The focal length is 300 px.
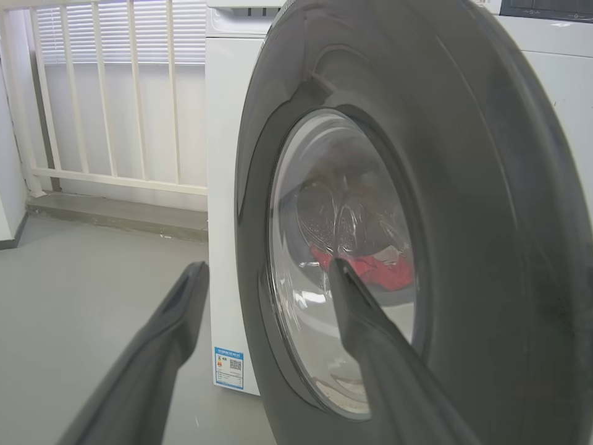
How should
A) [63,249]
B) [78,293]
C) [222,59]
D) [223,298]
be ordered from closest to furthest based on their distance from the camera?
[222,59] < [223,298] < [78,293] < [63,249]

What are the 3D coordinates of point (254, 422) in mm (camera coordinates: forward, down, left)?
(627, 440, 90)

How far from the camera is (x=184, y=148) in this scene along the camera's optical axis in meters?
1.443

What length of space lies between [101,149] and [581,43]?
1.813 meters

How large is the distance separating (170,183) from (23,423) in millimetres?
1154

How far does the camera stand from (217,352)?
63.5cm

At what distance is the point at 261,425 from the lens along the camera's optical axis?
60.9 centimetres

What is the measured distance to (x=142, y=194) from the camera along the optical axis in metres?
1.666

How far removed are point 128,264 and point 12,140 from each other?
965 mm

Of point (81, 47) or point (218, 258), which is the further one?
point (81, 47)

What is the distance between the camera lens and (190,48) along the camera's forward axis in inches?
49.94

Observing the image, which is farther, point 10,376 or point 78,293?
point 78,293

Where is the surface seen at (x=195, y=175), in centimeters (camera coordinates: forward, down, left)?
(148.8, -23.3, 50.3)

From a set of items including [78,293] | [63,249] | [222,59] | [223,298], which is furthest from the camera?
[63,249]

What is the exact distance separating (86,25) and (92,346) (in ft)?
4.662

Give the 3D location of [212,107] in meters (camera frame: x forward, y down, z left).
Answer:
(0.478, -0.181, 0.132)

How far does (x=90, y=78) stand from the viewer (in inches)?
55.54

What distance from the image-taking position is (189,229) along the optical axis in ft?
4.907

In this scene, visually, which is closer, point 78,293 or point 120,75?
point 78,293

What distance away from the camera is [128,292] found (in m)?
1.060

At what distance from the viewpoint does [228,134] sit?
1.590 ft

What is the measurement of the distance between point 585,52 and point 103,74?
66.86 inches

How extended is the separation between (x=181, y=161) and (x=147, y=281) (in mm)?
629
